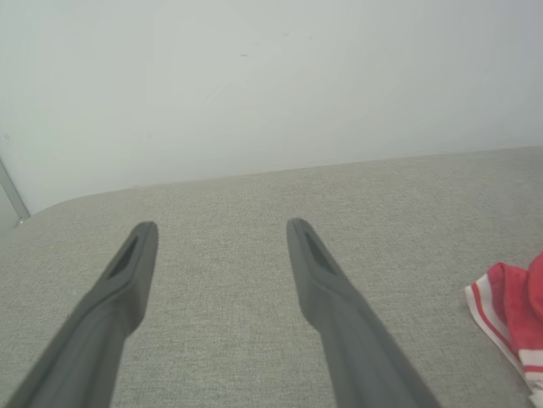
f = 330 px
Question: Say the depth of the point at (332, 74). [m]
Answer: 0.611 m

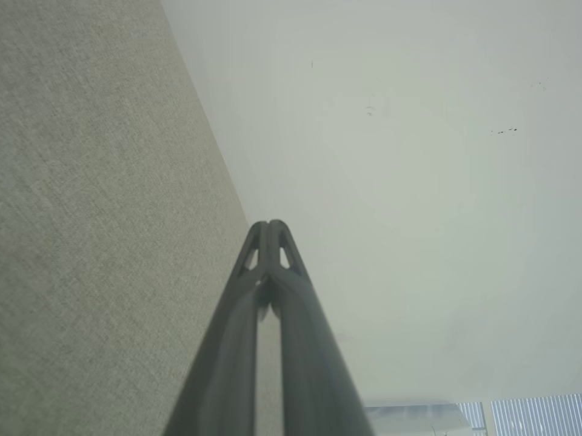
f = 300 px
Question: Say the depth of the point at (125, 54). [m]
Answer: 0.220 m

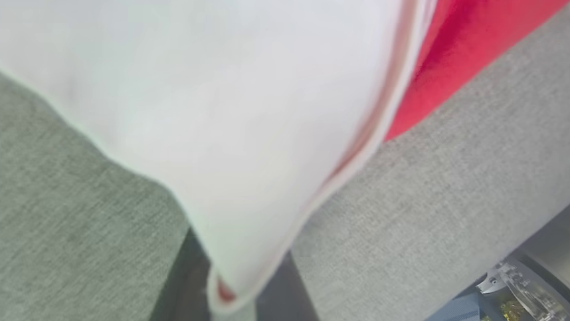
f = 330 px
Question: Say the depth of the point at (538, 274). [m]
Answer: 0.336 m

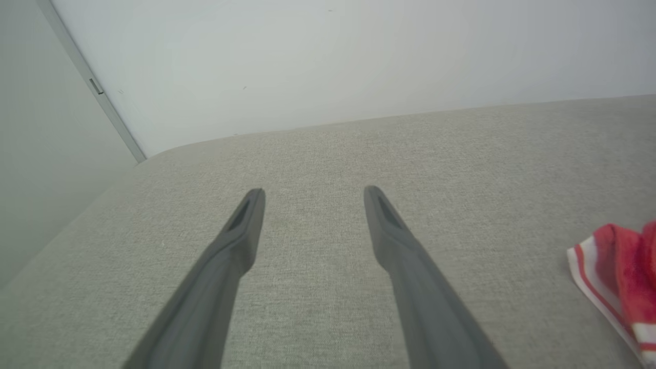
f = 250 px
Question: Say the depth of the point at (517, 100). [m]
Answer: 0.550 m

